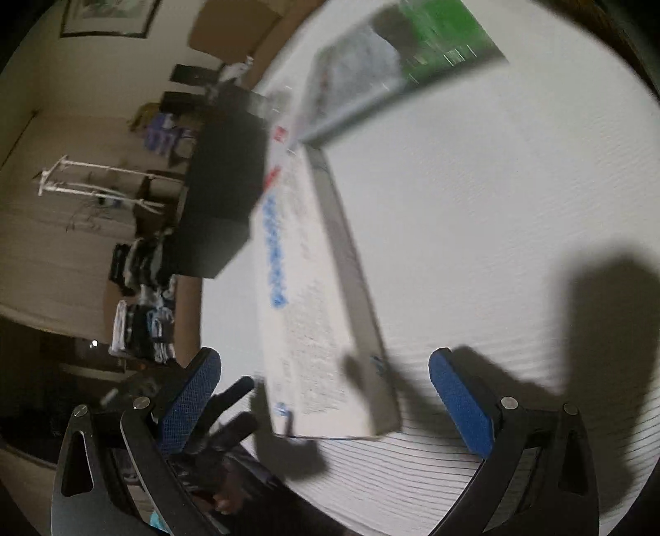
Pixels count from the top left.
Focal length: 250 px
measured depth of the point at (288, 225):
22.3 centimeters.
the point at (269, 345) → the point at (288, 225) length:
11.2 centimeters.
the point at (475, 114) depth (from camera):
11.1 centimeters.
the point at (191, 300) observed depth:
100.7 centimeters.
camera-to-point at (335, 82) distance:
22.0 centimeters.
